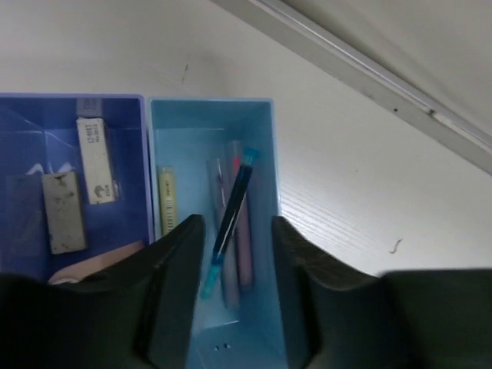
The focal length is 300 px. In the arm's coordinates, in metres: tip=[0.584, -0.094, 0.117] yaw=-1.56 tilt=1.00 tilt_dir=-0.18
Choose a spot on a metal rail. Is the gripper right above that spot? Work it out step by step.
Metal rail: at (361, 69)
Where the gripper would land: (206, 219)
Offset right in the image ≈ 0.154 m
Offset up in the image ≈ 0.146 m
Image right, in the arm's axes = (cos(yaw), sin(yaw)) = (cos(-1.56), sin(-1.56)) = (0.011, -1.000)
Image up, in the arm's axes = (-sin(yaw), cos(yaw)) = (1.000, 0.011)
Move = offset right × image right + offset up × image up = 0.154 × (0.011, -1.000) + 0.146 × (1.000, 0.011) = (0.148, -0.152) m
Target = tip + move = (0.584, -0.094) + (0.148, -0.152) = (0.732, -0.246) m
Length of the move = √(0.148² + (-0.152)²) = 0.212 m
Lined up (within 0.02 m)? 0.212 ≥ 0.02, so no
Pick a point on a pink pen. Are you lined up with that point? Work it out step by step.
Pink pen: at (246, 254)
Where the gripper would land: (206, 219)
Offset right in the image ≈ 0.031 m
Offset up in the image ≈ -0.028 m
Image right, in the arm's axes = (cos(yaw), sin(yaw)) = (cos(-1.56), sin(-1.56)) = (0.011, -1.000)
Image up, in the arm's axes = (-sin(yaw), cos(yaw)) = (1.000, 0.011)
Move = offset right × image right + offset up × image up = 0.031 × (0.011, -1.000) + (-0.028) × (1.000, 0.011) = (-0.028, -0.031) m
Target = tip + move = (0.584, -0.094) + (-0.028, -0.031) = (0.556, -0.125) m
Length of the move = √((-0.028)² + (-0.031)²) = 0.042 m
Lined up (within 0.02 m)? 0.042 ≥ 0.02, so no
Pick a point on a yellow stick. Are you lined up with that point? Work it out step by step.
Yellow stick: at (166, 210)
Where the gripper would land: (206, 219)
Offset right in the image ≈ -0.031 m
Offset up in the image ≈ 0.006 m
Image right, in the arm's axes = (cos(yaw), sin(yaw)) = (cos(-1.56), sin(-1.56)) = (0.011, -1.000)
Image up, in the arm's axes = (-sin(yaw), cos(yaw)) = (1.000, 0.011)
Move = offset right × image right + offset up × image up = -0.031 × (0.011, -1.000) + 0.006 × (1.000, 0.011) = (0.006, 0.031) m
Target = tip + move = (0.584, -0.094) + (0.006, 0.031) = (0.590, -0.063) m
Length of the move = √(0.006² + 0.031²) = 0.032 m
Lined up (within 0.02 m)? 0.032 ≥ 0.02, so no
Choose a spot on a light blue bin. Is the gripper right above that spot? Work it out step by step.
Light blue bin: at (261, 123)
Where the gripper would land: (206, 219)
Offset right in the image ≈ 0.027 m
Offset up in the image ≈ 0.063 m
Image right, in the arm's axes = (cos(yaw), sin(yaw)) = (cos(-1.56), sin(-1.56)) = (0.011, -1.000)
Image up, in the arm's axes = (-sin(yaw), cos(yaw)) = (1.000, 0.011)
Move = offset right × image right + offset up × image up = 0.027 × (0.011, -1.000) + 0.063 × (1.000, 0.011) = (0.063, -0.026) m
Target = tip + move = (0.584, -0.094) + (0.063, -0.026) = (0.647, -0.120) m
Length of the move = √(0.063² + (-0.026)²) = 0.068 m
Lined up (within 0.02 m)? 0.068 ≥ 0.02, so no
